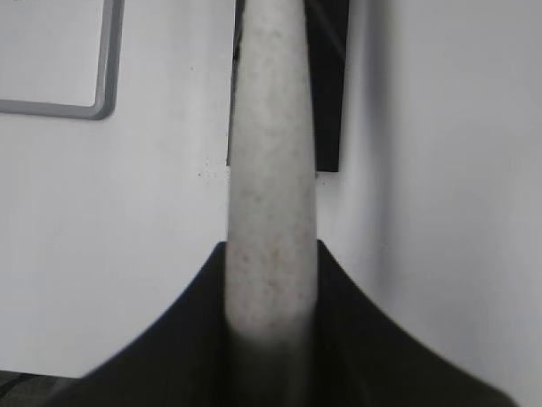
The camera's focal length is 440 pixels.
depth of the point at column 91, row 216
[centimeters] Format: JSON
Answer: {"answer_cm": 32.1}
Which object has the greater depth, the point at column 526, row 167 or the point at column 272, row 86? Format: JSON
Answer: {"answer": "point at column 526, row 167"}
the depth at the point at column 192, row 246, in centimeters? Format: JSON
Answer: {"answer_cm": 31.6}
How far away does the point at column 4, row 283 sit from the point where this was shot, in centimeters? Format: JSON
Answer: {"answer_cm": 32.9}
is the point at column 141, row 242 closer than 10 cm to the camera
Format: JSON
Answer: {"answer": false}
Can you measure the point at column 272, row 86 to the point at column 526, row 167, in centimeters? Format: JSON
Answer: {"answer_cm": 27.6}
